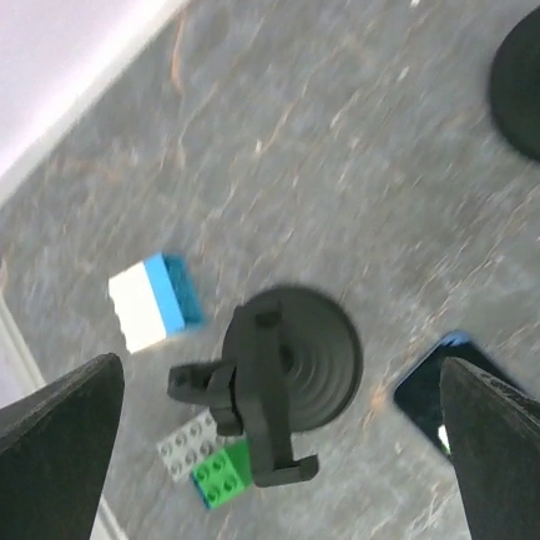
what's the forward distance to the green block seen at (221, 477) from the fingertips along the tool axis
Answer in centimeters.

roughly 6.4 centimeters

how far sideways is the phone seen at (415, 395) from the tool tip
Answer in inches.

right by 3.6 inches

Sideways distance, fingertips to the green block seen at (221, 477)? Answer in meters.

left by 0.046 meters

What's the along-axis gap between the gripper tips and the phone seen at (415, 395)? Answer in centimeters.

roughly 10.7 centimeters

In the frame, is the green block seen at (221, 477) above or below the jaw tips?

below

